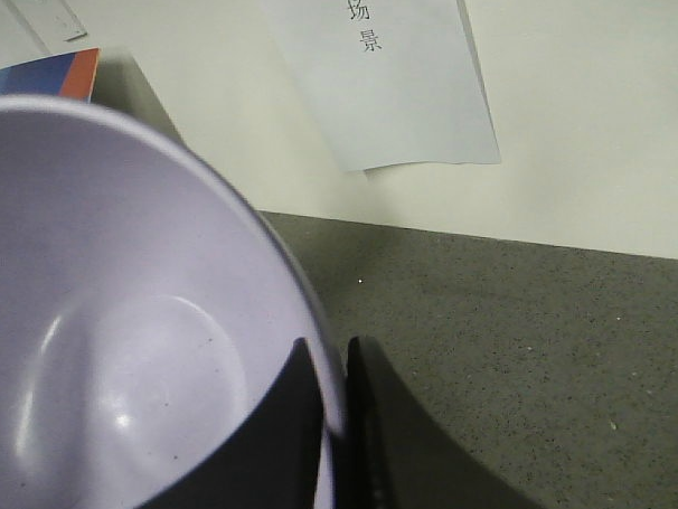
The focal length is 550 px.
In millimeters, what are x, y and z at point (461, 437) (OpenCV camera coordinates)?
(109, 164, 495)

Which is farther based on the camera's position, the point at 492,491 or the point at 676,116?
the point at 676,116

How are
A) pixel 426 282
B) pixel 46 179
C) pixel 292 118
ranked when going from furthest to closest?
pixel 292 118
pixel 426 282
pixel 46 179

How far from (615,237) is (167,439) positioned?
1.730 ft

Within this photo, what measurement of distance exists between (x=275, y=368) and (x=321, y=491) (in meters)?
0.049

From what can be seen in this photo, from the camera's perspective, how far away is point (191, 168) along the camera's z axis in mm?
115

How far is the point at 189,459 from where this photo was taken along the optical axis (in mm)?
158

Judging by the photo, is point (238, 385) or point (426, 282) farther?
point (426, 282)

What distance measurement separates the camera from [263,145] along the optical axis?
0.816 meters

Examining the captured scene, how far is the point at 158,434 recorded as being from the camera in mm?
161

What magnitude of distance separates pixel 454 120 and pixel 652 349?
0.281m

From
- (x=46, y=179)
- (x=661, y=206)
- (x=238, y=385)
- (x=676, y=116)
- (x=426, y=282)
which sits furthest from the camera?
(x=426, y=282)

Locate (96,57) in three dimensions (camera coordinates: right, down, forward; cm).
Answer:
(-35.8, -29.1, 81.5)

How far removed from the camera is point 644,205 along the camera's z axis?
51.7 cm

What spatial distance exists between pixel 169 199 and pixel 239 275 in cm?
2.6

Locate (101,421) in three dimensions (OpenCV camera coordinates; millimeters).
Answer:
(-70, 49, 163)

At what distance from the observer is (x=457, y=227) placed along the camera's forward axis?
0.695m

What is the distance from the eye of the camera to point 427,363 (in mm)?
571

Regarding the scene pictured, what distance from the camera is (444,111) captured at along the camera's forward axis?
563mm

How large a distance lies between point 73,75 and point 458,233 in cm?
64.0

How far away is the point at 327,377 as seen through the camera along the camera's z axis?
0.320 ft

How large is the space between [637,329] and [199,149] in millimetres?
715

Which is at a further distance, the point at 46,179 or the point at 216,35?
the point at 216,35
